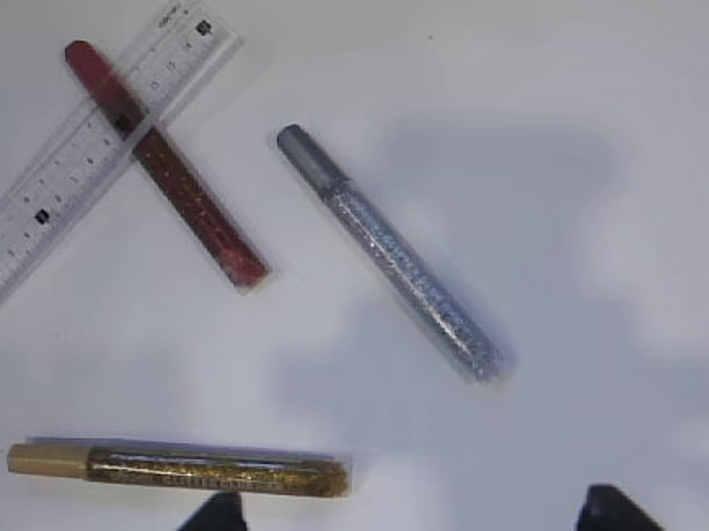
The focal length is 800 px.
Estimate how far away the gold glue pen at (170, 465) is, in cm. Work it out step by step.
Physical span ~ 13.0 cm
Endpoints: (9, 454), (348, 478)
Apparent span = sqrt((348 - 9)**2 + (478 - 454)**2) = 340 px
Distance = focal length * physical span / apparent span = 800 * 13.0 / 340 = 30.6 cm
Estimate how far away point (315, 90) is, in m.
0.332
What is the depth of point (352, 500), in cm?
30.3
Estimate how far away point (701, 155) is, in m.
0.311
